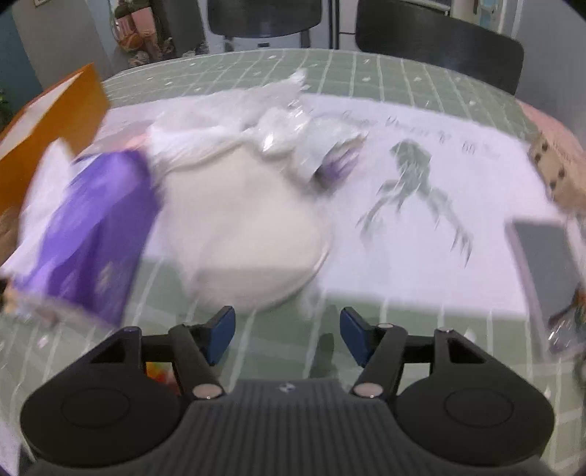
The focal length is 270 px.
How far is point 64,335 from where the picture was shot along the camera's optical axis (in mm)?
187

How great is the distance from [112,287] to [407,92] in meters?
0.456

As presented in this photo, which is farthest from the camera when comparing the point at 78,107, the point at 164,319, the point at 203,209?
the point at 78,107

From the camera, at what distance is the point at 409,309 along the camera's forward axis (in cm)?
18.6

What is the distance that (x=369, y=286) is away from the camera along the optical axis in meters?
0.199

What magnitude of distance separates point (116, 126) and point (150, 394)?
49.1cm

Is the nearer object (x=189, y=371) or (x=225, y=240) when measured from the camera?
(x=189, y=371)

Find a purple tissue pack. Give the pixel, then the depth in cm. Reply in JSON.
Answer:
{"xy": [91, 234], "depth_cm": 15.6}

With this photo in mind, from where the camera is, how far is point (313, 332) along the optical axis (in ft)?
0.605

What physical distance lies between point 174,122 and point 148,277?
0.607 feet

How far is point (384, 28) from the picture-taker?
0.438 m

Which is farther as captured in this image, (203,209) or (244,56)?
(244,56)

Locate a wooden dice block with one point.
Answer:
(556, 172)

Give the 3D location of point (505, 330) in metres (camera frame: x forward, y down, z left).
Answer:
(0.165, 0.068, -0.176)

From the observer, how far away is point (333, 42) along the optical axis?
149.3 cm

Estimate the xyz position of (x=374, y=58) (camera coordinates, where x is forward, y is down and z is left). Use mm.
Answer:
(429, -370, -165)

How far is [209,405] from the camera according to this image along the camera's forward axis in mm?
49

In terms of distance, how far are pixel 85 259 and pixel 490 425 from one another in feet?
0.707

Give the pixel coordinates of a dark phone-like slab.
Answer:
(545, 264)

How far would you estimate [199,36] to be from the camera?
2.512m
